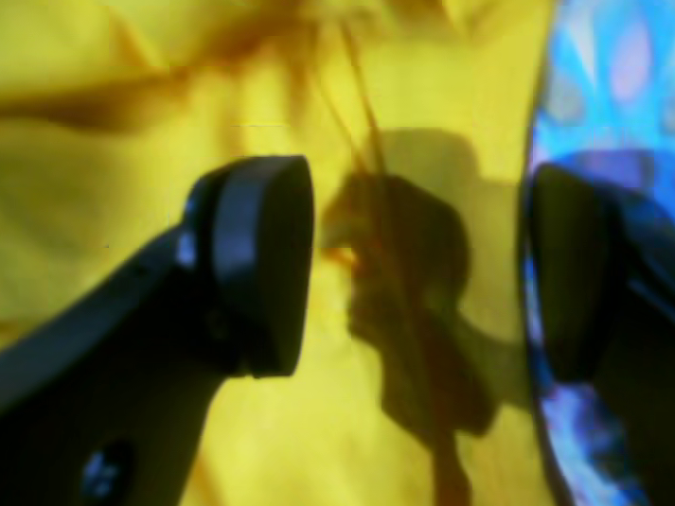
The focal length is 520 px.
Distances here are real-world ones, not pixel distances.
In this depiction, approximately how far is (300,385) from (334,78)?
92 mm

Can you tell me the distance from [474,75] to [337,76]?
3.9 centimetres

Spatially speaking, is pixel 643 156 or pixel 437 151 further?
pixel 437 151

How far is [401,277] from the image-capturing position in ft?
0.458

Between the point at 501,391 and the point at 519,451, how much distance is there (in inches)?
0.63

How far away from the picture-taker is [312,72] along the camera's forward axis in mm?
144

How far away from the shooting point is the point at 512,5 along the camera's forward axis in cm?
11.2

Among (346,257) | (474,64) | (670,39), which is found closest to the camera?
(670,39)

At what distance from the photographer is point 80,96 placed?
179 mm

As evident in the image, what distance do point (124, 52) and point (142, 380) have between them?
13.3 centimetres

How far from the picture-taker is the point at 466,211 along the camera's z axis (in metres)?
0.127

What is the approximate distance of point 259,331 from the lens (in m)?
0.090

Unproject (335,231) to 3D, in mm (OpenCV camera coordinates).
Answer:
(0, -6, 149)

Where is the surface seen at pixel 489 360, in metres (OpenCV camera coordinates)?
(0.039, 0.027, 0.129)

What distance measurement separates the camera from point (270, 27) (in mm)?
149

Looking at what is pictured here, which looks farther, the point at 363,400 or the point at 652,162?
the point at 363,400

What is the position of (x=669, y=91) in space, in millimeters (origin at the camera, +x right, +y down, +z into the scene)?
(69, -34, 97)

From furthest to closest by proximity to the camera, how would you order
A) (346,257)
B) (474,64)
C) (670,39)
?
(346,257)
(474,64)
(670,39)

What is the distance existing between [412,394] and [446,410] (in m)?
0.010

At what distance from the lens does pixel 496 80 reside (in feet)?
0.384

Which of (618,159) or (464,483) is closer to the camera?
(618,159)

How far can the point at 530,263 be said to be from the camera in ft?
0.393

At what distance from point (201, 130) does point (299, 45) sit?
4.0 cm
